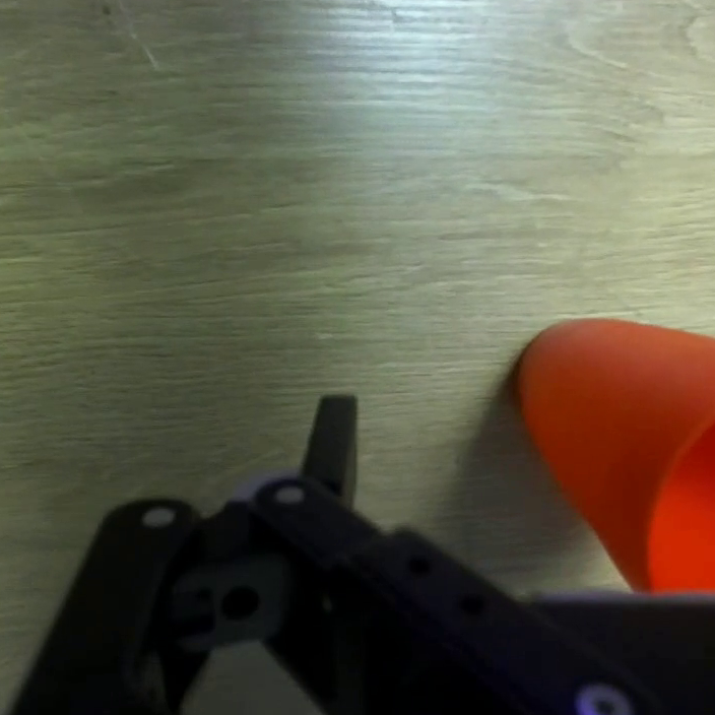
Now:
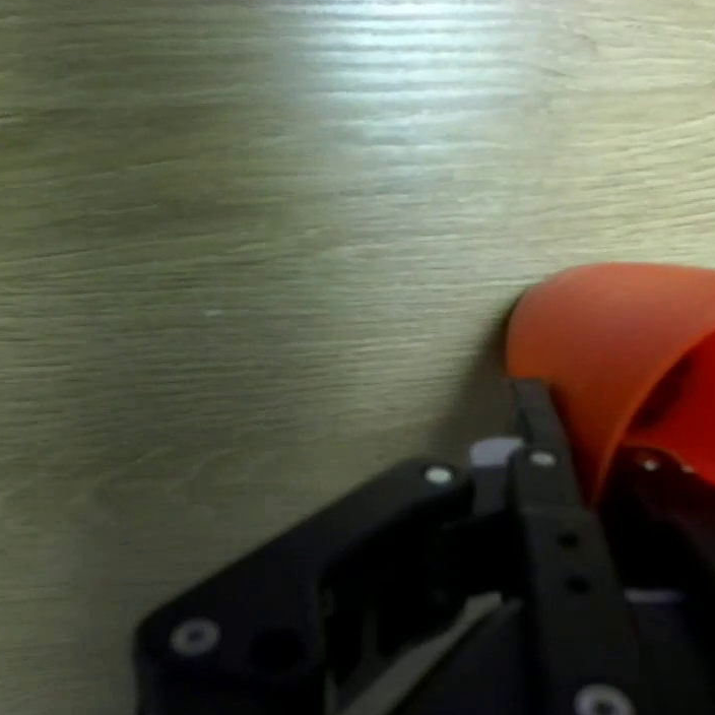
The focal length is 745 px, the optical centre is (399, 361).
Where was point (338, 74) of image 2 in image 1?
[445, 135]
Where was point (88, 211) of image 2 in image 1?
[226, 247]
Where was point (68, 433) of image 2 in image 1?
[196, 436]
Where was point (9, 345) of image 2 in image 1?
[151, 360]
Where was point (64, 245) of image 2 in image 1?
[203, 275]
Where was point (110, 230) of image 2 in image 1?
[242, 263]
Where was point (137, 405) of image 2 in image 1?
[256, 414]
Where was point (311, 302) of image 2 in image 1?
[408, 329]
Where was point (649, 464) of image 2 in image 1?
on the gripper
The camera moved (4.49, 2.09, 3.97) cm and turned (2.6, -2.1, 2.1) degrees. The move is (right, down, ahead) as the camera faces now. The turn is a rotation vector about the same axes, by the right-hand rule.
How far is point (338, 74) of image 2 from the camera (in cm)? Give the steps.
In image 1: (445, 135)
Lens distortion: small
With the camera's turn undone = (445, 135) rotated by (-2.6, 2.1, -2.1) degrees = (464, 169)
Shift in x = 464 - 338 = 126 px
Pixels from centre = 464 - 399 = 65 px
Depth = (focal length × move right - pixels from centre × move ahead) / shift = (745 × 4.49 - 65 × 3.97) / 126 = (3345.05 - 258.05) / 126 = 3087 / 126 = 24.5 cm
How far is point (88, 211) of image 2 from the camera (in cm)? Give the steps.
In image 1: (226, 247)
Lens distortion: small
With the camera's turn undone = (226, 247) rotated by (-2.6, 2.1, -2.1) degrees = (252, 288)
Shift in x = 252 - 88 = 164 px
Pixels from centre = 252 - 399 = -147 px
Depth = (focal length × move right - pixels from centre × move ahead) / shift = (745 × 4.49 - (-147) × 3.97) / 164 = (3345.05 - (-583.59)) / 164 = 3928.64 / 164 = 24.0 cm
